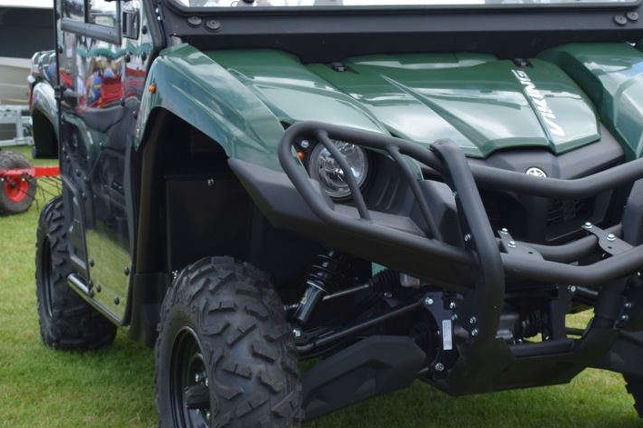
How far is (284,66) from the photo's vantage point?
391cm

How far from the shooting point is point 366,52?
424 centimetres

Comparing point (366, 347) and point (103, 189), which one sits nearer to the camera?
point (366, 347)

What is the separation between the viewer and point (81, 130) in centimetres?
519

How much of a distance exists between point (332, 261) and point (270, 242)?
51 centimetres

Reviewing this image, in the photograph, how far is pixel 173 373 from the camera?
4.08 meters

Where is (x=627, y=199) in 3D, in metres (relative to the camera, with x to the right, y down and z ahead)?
(0.91, -0.04, 3.65)

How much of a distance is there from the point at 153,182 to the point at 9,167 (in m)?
7.15

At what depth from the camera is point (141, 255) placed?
14.4 feet

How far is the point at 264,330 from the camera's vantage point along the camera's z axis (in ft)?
12.0

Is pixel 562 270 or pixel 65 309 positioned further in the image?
pixel 65 309

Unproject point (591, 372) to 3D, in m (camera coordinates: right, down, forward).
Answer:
(1.23, 0.72, 5.63)

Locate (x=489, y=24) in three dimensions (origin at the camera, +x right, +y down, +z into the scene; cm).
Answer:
(60, -67, 434)

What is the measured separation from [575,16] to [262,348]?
178cm

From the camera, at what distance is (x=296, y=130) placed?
130 inches

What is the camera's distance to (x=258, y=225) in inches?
169

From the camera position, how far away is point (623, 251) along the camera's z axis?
346 cm

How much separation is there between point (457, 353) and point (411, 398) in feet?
5.07

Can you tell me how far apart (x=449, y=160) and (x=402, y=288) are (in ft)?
2.31

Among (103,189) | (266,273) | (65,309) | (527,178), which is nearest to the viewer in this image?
(527,178)

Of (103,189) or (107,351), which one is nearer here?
(103,189)

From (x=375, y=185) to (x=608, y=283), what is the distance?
74 cm

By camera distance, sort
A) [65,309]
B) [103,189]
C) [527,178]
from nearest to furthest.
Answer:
[527,178]
[103,189]
[65,309]
